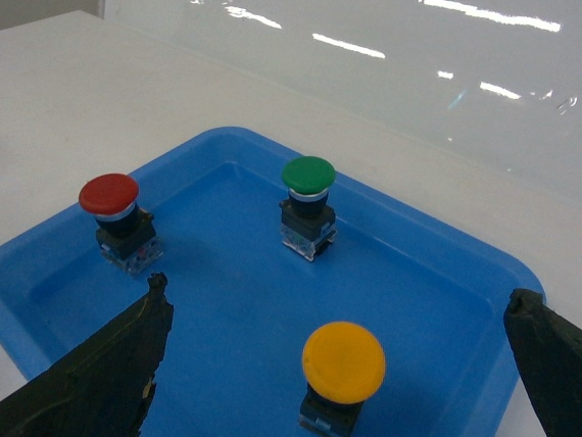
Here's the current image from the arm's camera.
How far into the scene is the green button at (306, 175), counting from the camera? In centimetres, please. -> 28 cm
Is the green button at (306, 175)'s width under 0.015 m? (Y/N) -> N
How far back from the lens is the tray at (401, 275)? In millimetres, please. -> 314 mm
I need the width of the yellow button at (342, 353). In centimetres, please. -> 4 cm
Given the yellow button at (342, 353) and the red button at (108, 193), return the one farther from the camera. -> the red button
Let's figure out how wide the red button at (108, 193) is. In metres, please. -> 0.04 m
